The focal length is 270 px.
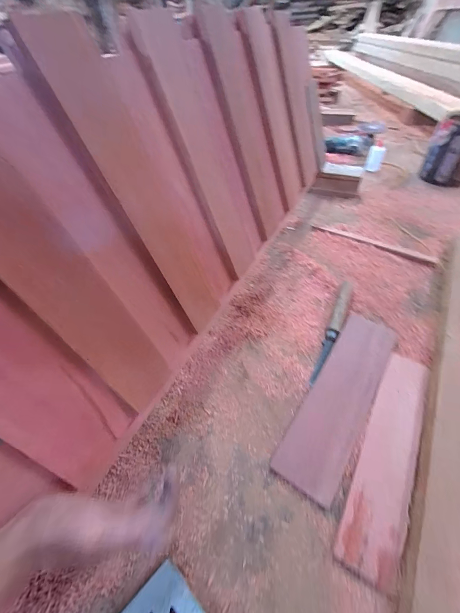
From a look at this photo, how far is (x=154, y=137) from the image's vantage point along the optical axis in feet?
1.112

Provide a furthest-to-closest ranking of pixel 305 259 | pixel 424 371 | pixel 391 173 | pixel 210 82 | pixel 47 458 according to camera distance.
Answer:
pixel 391 173
pixel 305 259
pixel 424 371
pixel 210 82
pixel 47 458

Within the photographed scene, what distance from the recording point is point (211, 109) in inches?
17.00

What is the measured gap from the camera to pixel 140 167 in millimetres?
329

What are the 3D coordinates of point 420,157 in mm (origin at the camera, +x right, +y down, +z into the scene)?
(825, -645, 1181)

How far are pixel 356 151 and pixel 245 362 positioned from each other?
1184mm

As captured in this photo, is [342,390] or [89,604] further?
[342,390]

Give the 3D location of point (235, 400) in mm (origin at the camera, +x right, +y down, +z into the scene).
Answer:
(10, 171, 495)

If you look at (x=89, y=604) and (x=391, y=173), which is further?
(x=391, y=173)

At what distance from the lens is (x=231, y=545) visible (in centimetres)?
36.4

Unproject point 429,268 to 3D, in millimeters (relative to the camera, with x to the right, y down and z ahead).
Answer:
(518, -99, 708)

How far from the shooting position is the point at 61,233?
271mm

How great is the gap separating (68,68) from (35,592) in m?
0.582

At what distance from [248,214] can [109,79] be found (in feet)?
1.027

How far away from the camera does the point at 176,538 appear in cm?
37.0

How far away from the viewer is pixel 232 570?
1.139 feet

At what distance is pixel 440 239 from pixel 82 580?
1.059 m

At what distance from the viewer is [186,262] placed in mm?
407

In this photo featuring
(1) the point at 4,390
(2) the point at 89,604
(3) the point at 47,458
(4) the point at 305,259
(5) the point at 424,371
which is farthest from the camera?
(4) the point at 305,259

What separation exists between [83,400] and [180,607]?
26.5 cm

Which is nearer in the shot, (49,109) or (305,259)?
(49,109)

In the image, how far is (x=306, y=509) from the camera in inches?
15.15

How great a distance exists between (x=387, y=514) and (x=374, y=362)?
23.7 cm
